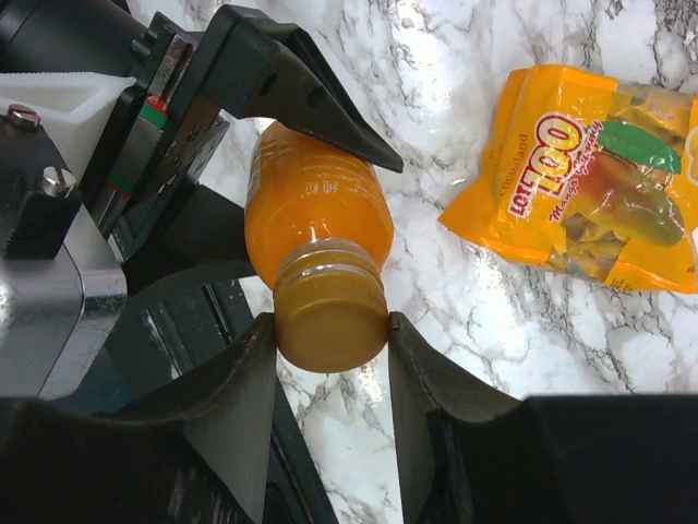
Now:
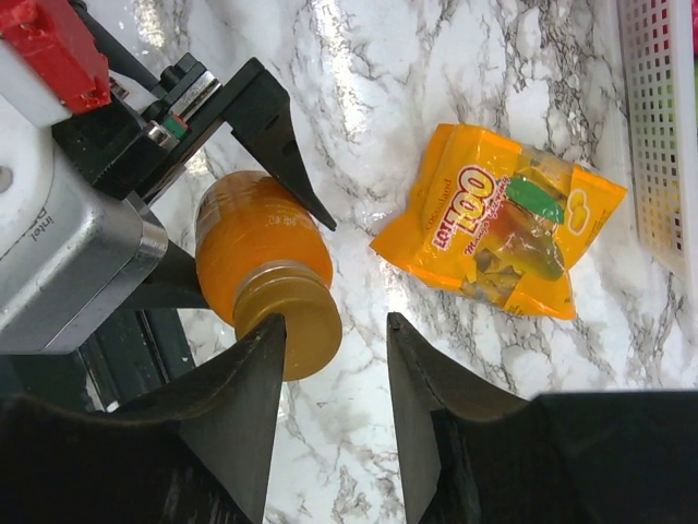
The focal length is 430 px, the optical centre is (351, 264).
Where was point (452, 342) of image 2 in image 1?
[543, 324]
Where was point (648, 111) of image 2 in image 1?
out of view
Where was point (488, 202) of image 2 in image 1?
[574, 155]
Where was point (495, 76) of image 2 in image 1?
[581, 4]
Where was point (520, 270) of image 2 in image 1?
[624, 235]
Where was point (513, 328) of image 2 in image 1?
[620, 306]
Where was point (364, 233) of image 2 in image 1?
[433, 206]
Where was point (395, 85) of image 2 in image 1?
[456, 35]
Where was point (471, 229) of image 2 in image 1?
[556, 191]
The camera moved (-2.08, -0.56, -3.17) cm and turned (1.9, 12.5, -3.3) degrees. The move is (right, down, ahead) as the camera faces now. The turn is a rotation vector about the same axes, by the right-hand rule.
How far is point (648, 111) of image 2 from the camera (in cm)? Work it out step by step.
Match in image 1: out of view, so can't triangulate
Depth ≈ 35.3 cm
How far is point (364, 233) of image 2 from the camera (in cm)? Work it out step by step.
Match in image 1: (433, 206)
Lens distortion: small
Without the rotation = (433, 206) rotated by (-1.9, -12.5, 3.3) degrees = (341, 223)
Disparity in x = 341 - 364 = -23 px
Pixels from centre = 341 - 351 = -10 px
Depth = (focal length · move right - pixels from centre · move ahead) / disparity = (430 · (-2.08) - (-10) · (-3.17)) / (-23) = (-894.4 - 31.7) / (-23) = -926.1 / (-23) = 40.3 cm
